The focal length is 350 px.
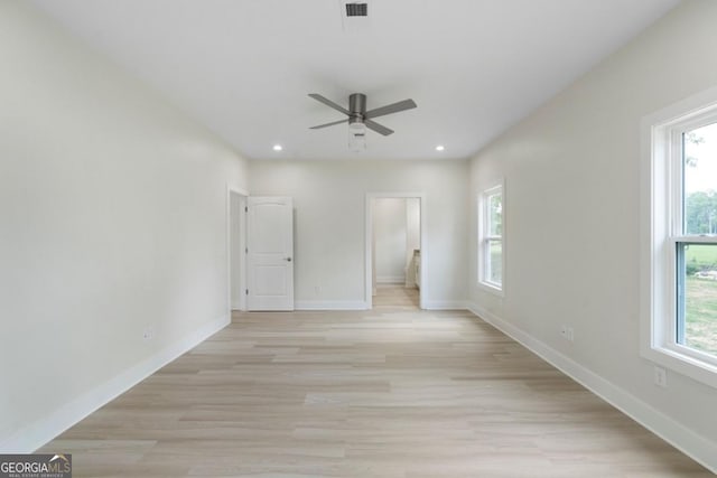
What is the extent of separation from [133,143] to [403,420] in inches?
120

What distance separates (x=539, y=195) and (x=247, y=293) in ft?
15.0

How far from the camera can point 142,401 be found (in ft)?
8.59

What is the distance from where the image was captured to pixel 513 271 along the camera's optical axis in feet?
13.9

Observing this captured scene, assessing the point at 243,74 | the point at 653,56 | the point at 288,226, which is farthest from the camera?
the point at 288,226

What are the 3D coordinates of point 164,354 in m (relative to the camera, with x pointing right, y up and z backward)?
(-1.88, -1.11, -3.36)

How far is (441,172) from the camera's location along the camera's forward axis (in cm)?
597

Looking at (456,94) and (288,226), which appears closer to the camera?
(456,94)

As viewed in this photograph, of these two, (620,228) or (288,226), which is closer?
(620,228)

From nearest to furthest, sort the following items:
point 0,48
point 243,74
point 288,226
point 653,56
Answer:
point 0,48
point 653,56
point 243,74
point 288,226

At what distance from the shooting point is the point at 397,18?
2133mm

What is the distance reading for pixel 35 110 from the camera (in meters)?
2.03

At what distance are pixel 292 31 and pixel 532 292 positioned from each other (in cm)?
338

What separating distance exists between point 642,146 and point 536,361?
2168 millimetres

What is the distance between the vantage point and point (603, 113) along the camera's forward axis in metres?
2.64

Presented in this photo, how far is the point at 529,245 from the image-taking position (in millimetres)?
3848

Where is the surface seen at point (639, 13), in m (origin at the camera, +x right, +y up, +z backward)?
(1.68, 1.35, -2.09)

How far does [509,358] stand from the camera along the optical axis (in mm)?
3523

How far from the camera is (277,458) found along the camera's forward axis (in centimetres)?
195

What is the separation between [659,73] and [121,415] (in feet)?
13.6

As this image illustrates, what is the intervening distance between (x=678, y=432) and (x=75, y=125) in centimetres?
420

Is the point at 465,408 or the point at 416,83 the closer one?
the point at 465,408

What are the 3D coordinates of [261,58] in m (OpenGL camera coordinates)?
(-0.73, 1.35, -2.60)
